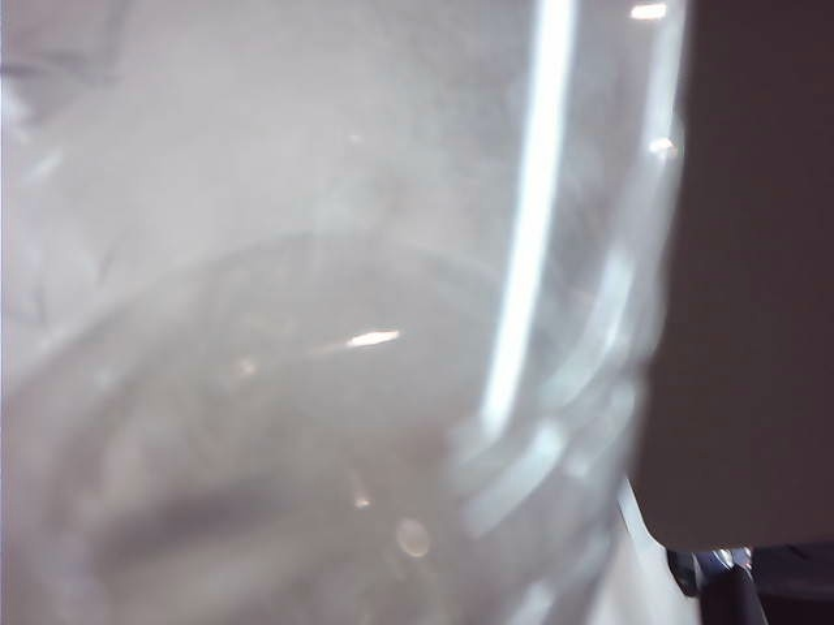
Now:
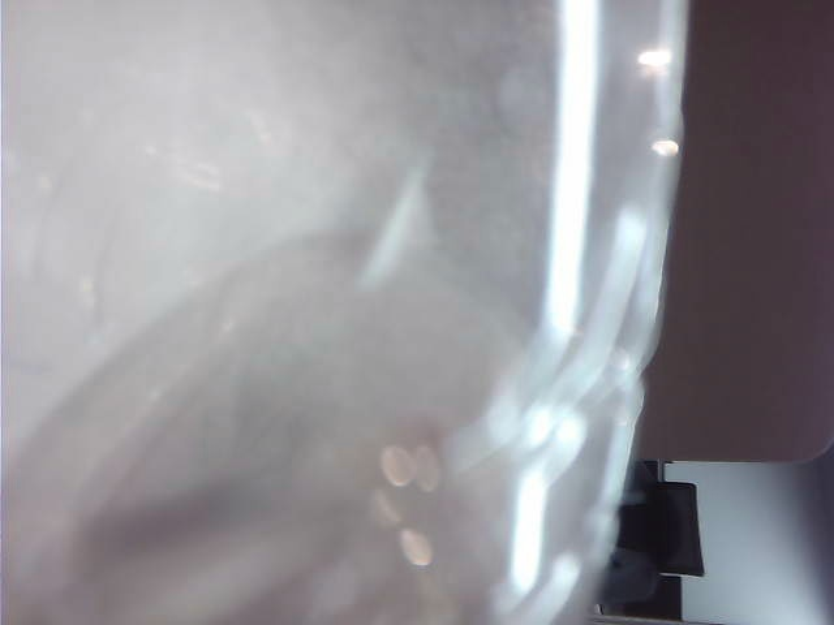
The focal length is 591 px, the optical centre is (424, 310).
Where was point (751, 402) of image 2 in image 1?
out of view
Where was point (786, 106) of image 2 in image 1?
out of view
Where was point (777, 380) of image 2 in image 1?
out of view
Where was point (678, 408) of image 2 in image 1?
out of view
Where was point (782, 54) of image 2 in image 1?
out of view
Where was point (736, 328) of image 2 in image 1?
out of view
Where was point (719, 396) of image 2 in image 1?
out of view
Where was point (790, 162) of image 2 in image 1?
out of view
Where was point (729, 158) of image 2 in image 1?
out of view
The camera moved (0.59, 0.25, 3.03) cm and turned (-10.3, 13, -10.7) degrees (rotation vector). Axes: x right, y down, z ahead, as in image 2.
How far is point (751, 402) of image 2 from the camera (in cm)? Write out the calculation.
In image 1: out of view, so can't triangulate
Depth by eye ≈ 50.5 cm
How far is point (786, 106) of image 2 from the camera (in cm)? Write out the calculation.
In image 1: out of view, so can't triangulate
Depth by eye ≈ 42.0 cm
